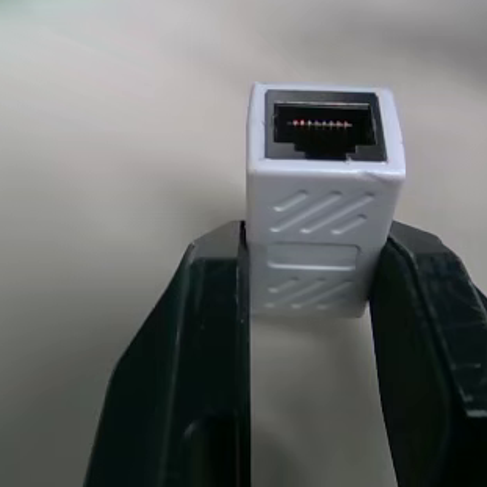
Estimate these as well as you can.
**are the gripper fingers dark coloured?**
Yes, both fingers are dark, close to black.

**how long the white coupler @ (321, 196) is? A rough figure will do.**
4 centimetres

**I need the width of the white coupler @ (321, 196). A rough figure will do.**
2 centimetres

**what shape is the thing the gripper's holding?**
It's a rectangular block with slightly rounded edges.

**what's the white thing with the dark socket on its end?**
an Ethernet (RJ45) coupler

